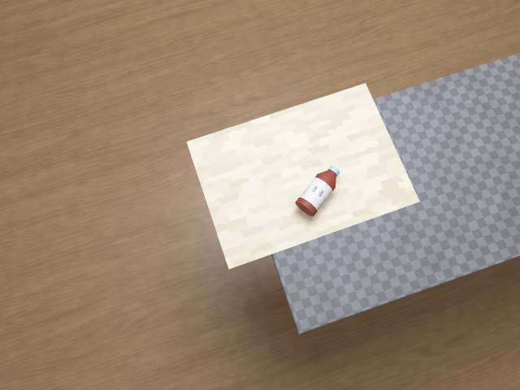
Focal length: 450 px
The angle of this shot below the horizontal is 75°.
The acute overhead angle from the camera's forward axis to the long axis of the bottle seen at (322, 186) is 39°.
